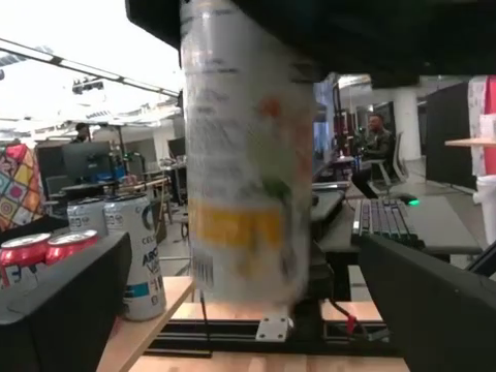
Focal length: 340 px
how about the tall can at pixel (x=248, y=92), up or down from the tool axis in the gripper cam? Up in the wrist-cam view.
side-to-side offset of the white can at pixel (x=128, y=215) from fingertips Roughly 11.5 centimeters left.
Q: lateral offset of the canned beverage at pixel (x=71, y=242) from the end effector's fingertips. About 16.9 centimeters left, I think.
Is the gripper going to be short of the canned beverage at pixel (x=71, y=242) even after moving 9 centimeters in the direction it points? Reply YES or NO. YES.
